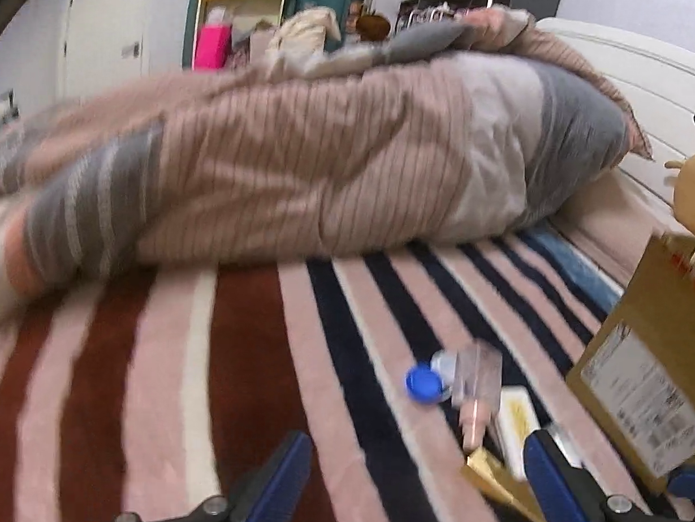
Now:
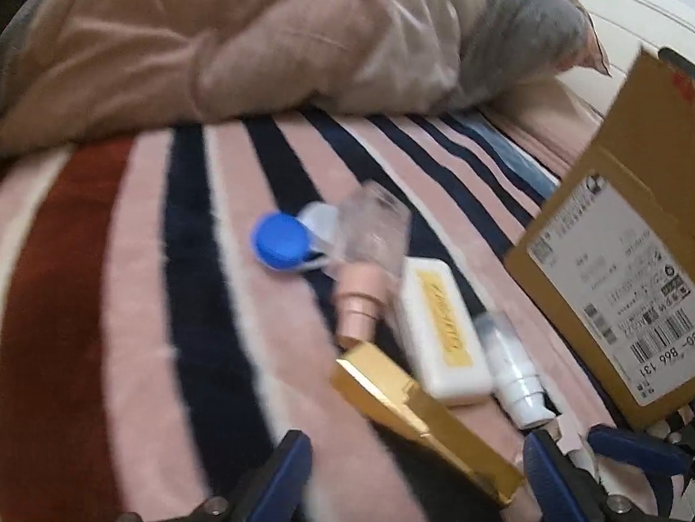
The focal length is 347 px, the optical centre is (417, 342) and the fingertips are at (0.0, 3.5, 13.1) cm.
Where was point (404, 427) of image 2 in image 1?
[502, 497]
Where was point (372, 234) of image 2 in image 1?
[481, 378]
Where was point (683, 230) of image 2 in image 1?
[679, 361]
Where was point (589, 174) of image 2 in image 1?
[620, 322]
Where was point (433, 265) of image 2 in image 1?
[517, 391]
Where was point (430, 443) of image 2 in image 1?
[516, 506]
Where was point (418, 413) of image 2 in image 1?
[509, 489]
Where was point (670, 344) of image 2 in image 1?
[672, 436]
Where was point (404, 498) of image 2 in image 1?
out of view
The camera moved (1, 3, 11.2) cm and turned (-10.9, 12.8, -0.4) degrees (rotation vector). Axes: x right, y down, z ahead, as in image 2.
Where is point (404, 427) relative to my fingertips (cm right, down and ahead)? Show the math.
Match in image 1: (502, 497)
Lens distortion: too large to triangulate
Estimated depth ≈ 13.0 cm
Right of the camera = (x − centre x) × depth / focal length = (404 − 417) × 13.0 / 347 = -0.5 cm
Down from the camera = (y − centre y) × depth / focal length = (427 − 342) × 13.0 / 347 = 3.2 cm
From the fingertips = (right, down, depth) − fingertips = (-0.5, 3.2, 13.0) − (0.0, 3.5, 13.1) = (-0.5, -0.3, -0.1) cm
Would closing now pinch that exact spot? yes
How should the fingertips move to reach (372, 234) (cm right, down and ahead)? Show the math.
Match in image 1: (481, 378)
Lens distortion: small
With the camera's turn undone = (481, 378) rotated by (10.9, -12.8, 0.4) degrees = (402, 312)
Disparity in y = 312 − 234 = 78 px
Pixels from centre = 312 − 342 = -30 px
Depth = (focal length × move down − pixels from centre × move ahead) / disparity = (347 × 3 − (-30) × 11.2) / 78 = (1041 − (-336)) / 78 = 1377 / 78 = 17.7 cm
Right of the camera ≈ -2.4 cm
Down from the camera ≈ -5.7 cm
From the fingertips = (right, down, depth) − fingertips = (-2.4, -5.7, 17.7) − (0.0, 3.5, 13.1) = (-2.4, -9.2, 4.6) cm
Would closing now pinch that exact spot? no
